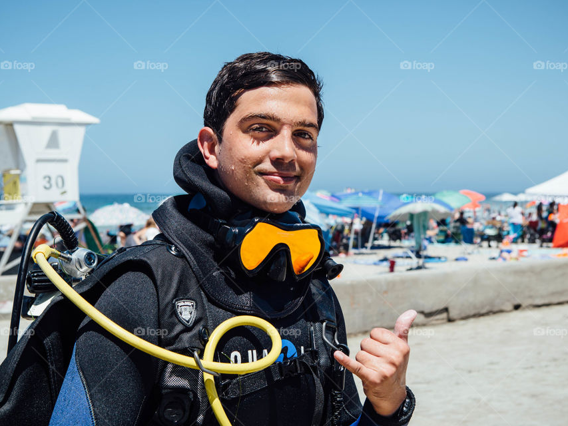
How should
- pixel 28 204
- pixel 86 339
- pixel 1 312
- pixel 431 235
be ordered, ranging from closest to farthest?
pixel 86 339, pixel 1 312, pixel 28 204, pixel 431 235

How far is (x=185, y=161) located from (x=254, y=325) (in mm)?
571

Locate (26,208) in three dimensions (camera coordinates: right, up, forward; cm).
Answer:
(-681, 13, 1392)

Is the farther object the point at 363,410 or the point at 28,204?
the point at 28,204

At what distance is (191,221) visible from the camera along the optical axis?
1.59 m

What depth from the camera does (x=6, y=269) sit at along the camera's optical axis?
14.8m

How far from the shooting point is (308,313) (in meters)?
1.64

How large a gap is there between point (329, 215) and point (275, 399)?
27.6m

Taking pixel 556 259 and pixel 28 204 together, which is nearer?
pixel 556 259

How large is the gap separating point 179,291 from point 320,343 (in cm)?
48

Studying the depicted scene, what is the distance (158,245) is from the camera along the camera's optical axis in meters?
1.45

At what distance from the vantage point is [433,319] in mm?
8065

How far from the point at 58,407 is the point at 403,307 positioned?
22.7ft

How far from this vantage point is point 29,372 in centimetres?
129

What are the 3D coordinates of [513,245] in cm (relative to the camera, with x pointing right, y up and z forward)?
(1004, -144, 2358)

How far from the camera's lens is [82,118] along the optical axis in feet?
44.8

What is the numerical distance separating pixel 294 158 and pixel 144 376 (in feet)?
2.35

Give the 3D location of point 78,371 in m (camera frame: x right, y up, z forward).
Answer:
(-0.48, -0.37, 1.23)

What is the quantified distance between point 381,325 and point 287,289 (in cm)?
627

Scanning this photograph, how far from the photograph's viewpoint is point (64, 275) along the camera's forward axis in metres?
1.64

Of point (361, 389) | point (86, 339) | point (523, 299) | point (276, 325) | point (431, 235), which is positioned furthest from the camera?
point (431, 235)

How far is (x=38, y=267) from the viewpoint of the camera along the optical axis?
158 centimetres
